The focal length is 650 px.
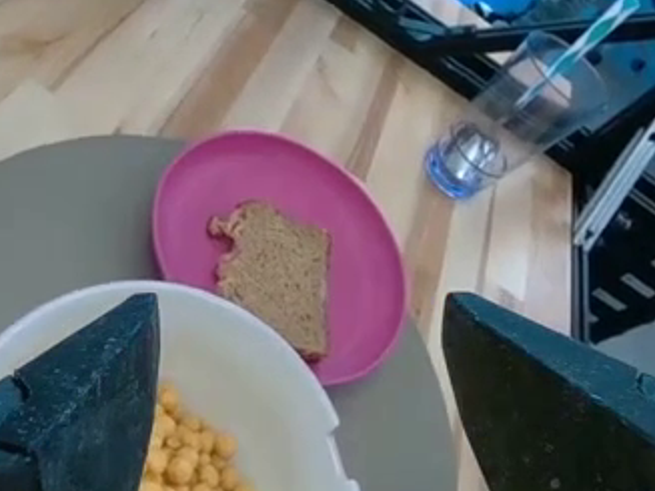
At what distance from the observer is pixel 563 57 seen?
560mm

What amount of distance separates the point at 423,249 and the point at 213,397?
0.29 metres

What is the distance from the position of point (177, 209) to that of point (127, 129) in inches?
3.06

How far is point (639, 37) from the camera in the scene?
2.164 feet

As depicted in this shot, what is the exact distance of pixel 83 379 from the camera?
7.1 centimetres

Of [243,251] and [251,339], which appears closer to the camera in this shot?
[251,339]

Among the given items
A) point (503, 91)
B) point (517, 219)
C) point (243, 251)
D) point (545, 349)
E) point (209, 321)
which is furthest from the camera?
point (517, 219)

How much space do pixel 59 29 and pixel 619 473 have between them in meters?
0.50

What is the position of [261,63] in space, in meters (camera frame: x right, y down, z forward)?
(-0.062, -0.168, 0.585)

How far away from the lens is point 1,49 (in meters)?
0.43

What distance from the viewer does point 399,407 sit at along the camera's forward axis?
474 mm

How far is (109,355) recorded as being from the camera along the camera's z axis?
7.8 centimetres

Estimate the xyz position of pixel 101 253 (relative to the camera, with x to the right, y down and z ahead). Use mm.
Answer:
(-144, 5, 397)

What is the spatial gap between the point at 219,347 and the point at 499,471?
0.812ft

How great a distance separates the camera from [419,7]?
0.74 meters

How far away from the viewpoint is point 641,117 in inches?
28.77

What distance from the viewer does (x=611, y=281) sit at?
0.88 meters

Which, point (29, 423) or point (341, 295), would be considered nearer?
point (29, 423)

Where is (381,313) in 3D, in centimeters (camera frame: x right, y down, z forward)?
(3.7, 4.9, 48.6)

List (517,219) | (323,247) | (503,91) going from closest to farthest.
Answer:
1. (323,247)
2. (503,91)
3. (517,219)

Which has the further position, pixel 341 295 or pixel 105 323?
pixel 341 295

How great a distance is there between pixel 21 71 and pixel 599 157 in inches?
24.59

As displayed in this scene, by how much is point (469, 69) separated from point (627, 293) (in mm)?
372
